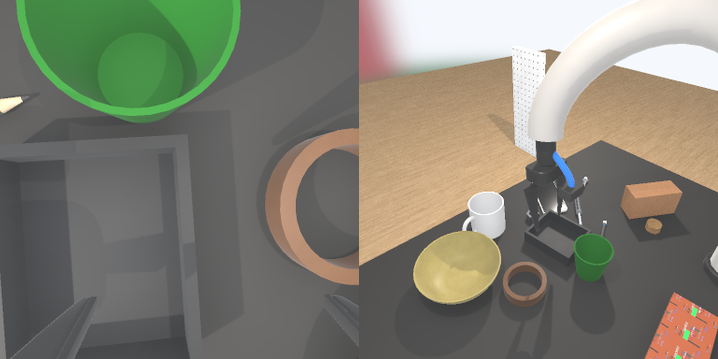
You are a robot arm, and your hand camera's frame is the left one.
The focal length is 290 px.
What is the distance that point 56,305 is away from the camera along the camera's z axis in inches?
7.22

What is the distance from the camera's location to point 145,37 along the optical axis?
0.621 ft

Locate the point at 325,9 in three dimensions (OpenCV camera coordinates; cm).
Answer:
(10.1, -11.8, 20.4)

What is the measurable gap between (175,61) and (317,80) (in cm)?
9.8

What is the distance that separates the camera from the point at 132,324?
18.7 cm

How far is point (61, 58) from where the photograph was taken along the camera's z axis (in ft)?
0.44

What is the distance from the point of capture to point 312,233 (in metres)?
0.20

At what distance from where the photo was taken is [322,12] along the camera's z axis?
8.02 inches

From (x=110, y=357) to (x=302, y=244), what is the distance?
131mm

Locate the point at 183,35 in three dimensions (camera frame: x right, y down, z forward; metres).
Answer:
(0.002, -0.084, 0.172)

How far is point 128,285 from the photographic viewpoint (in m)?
0.19

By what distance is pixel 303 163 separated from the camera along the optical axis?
0.18 metres

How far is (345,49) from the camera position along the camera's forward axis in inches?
8.06

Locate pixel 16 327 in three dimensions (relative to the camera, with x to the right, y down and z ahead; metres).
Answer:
(-0.092, 0.084, 0.166)
